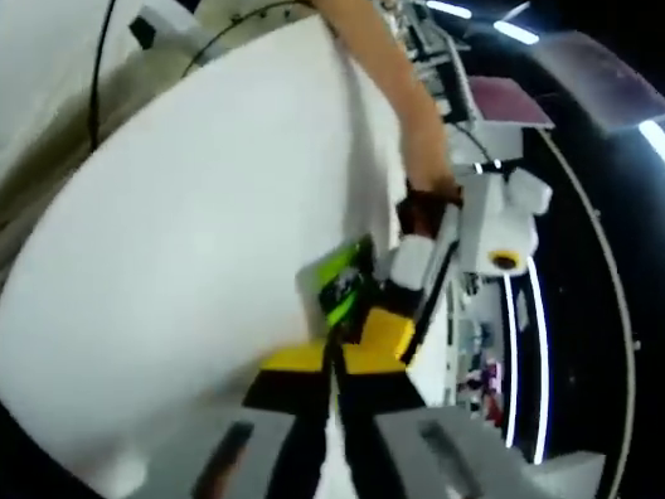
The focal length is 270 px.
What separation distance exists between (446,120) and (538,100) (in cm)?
364.5

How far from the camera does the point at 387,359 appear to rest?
0.102 meters

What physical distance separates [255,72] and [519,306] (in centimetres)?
561.3

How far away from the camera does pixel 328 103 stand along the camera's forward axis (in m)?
0.190

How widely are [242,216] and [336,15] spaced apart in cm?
24.0

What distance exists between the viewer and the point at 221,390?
0.078 meters

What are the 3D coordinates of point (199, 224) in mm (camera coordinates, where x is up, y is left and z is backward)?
(8, 45, -81)

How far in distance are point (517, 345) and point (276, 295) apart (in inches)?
216.05

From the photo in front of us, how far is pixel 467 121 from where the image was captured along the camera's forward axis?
1.819ft

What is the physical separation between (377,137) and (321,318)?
0.858ft

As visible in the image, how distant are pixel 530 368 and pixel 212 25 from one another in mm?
6037

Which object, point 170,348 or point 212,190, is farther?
point 212,190

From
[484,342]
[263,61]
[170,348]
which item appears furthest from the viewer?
[484,342]

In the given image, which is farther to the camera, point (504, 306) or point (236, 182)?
point (504, 306)

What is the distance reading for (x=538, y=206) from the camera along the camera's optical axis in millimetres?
160

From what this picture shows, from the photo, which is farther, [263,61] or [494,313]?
[494,313]

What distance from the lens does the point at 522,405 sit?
3.332 metres

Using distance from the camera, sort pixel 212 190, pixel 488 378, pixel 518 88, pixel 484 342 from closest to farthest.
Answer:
pixel 212 190 → pixel 518 88 → pixel 488 378 → pixel 484 342

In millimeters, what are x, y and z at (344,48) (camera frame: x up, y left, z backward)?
(247, -15, -256)

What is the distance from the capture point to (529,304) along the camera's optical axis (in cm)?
389.5

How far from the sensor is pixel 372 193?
0.871 ft

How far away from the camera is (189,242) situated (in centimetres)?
7.7

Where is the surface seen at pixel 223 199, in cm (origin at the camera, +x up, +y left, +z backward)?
(1.8, 4.1, -9.2)
